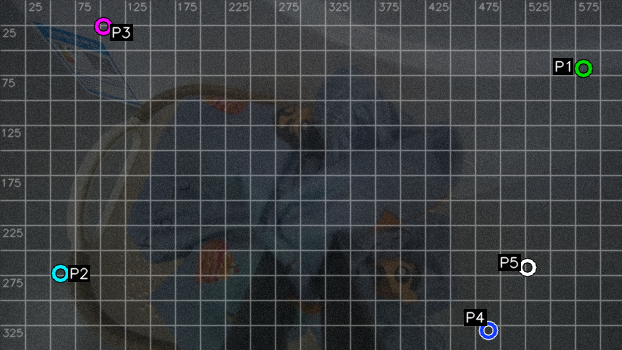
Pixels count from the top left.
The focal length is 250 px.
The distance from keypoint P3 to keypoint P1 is 35.4cm.
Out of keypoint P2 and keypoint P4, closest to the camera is keypoint P2.
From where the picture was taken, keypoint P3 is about 18.7cm away.
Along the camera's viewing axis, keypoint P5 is 41.1cm out.
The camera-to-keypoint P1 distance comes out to 15.8cm.
